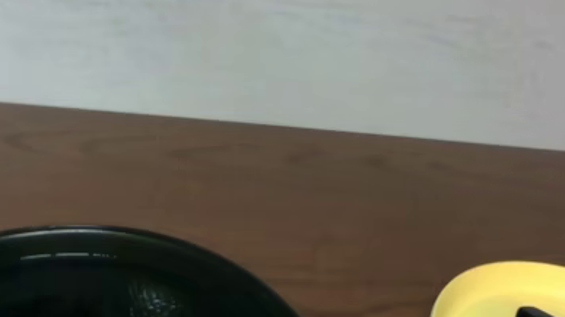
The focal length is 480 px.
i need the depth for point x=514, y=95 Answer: About 23.6 inches
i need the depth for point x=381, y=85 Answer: About 23.4 inches
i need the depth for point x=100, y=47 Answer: About 22.7 inches
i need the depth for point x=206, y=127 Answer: About 23.5 inches
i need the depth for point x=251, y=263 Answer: About 14.7 inches
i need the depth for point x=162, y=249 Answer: About 13.7 inches
